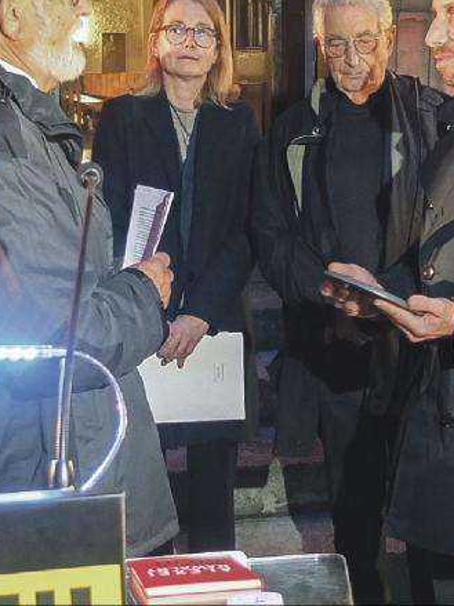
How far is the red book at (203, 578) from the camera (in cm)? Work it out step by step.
Edges: (128, 582), (258, 574)
True span ≈ 21.8 cm
Apparent span = √((258 - 128)² + (582 - 574)²) = 130 px
Focal length ≈ 1000 px
Depth = focal length × true span / apparent span = 1000 × 21.8 / 130 = 167.7 cm
